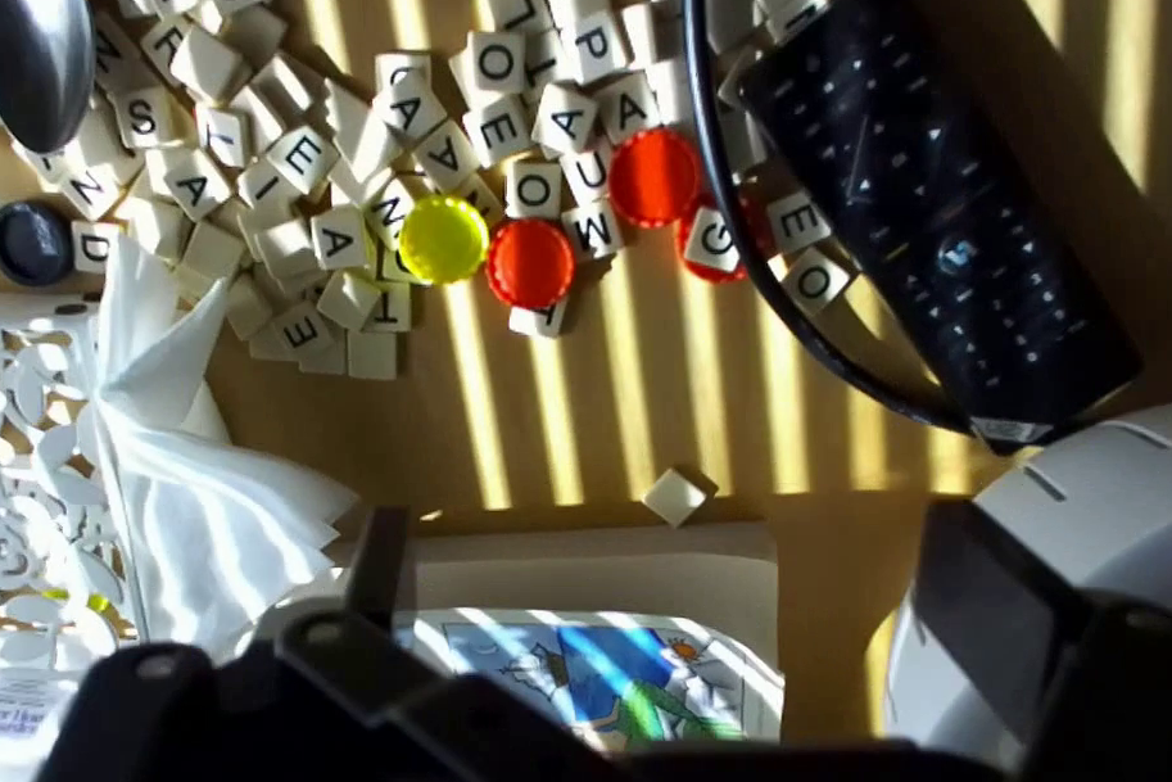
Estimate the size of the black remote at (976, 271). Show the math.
True size ≈ 15.9 cm
Opposite edges: (810, 22), (1073, 416)
Size in pixels = √((1073 − 810)² + (416 − 22)²) = 474 px
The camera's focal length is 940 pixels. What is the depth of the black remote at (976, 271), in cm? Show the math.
Depth = focal length × true size / size in pixels = 940 × 15.9 / 474 = 31.5 cm
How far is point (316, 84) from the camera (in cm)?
32.9
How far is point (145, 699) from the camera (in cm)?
10.1
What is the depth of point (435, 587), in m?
0.38
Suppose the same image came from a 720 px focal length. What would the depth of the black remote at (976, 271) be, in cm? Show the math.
Depth = focal length × true size / size in pixels = 720 × 15.9 / 474 = 24.2 cm
